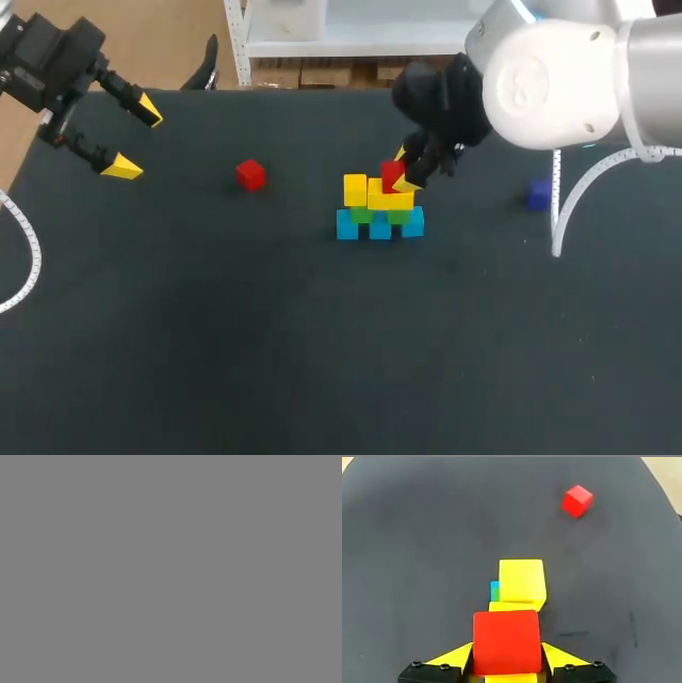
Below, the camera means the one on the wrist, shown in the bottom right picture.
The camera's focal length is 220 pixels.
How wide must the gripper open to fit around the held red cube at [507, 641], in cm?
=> 3.3
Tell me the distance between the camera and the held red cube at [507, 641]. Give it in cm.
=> 10.2
